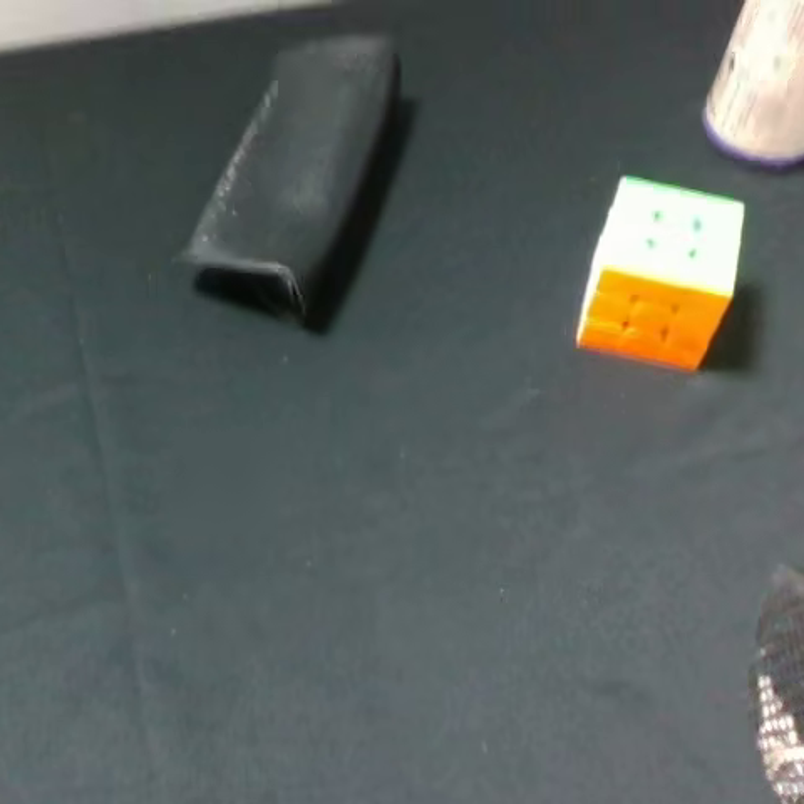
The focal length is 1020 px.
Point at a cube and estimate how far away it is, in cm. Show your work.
Location: (667, 255)
Endpoints: (644, 359), (681, 190)
Size in pixels = √((681 − 644)² + (359 − 190)²) = 173 px
Real size ≈ 7.9 cm
Depth = focal length × real size ÷ size in pixels = 1020 × 7.9 ÷ 173 = 46.6 cm
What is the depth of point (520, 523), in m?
0.437
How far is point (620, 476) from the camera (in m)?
0.449
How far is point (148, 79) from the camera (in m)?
0.610
